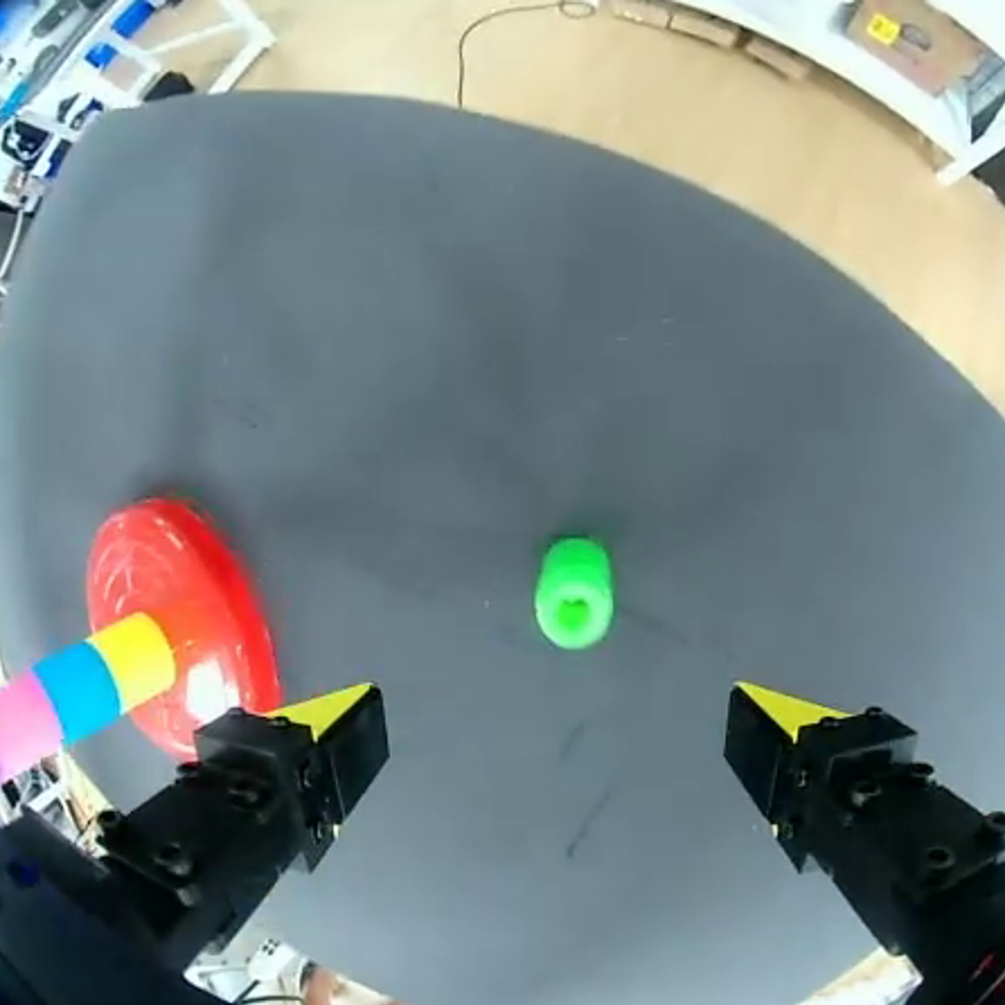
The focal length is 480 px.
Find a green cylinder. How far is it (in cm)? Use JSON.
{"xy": [573, 593], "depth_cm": 14.1}
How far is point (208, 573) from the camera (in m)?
0.189
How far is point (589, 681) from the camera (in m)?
0.202
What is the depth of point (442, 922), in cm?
23.8
